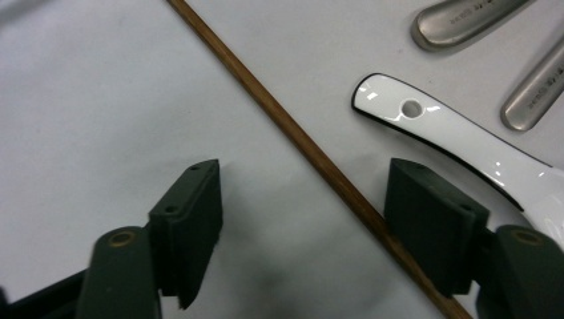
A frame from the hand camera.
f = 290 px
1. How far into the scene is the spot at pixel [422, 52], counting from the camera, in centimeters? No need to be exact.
Somewhere near 11 cm.
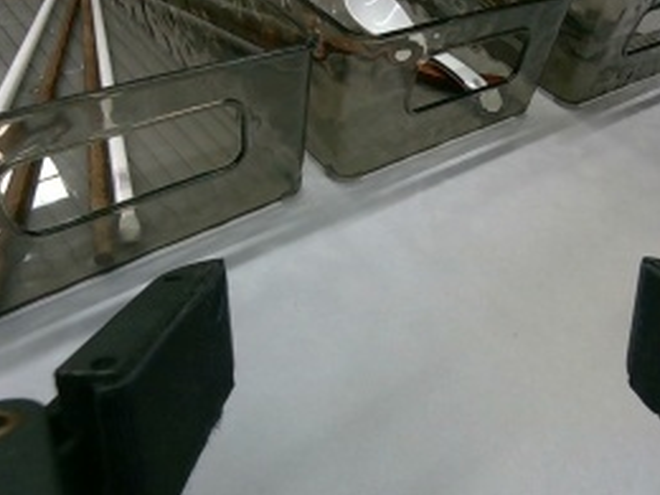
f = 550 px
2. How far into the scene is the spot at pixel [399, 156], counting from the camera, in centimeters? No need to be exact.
Somewhere near 28 cm.
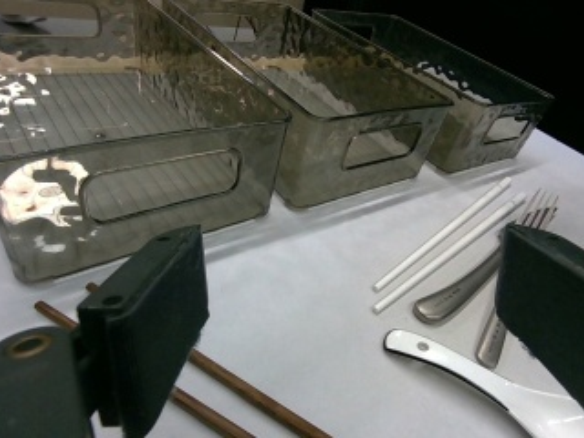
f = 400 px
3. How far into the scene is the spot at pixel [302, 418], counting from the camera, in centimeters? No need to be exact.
Somewhere near 18 cm.
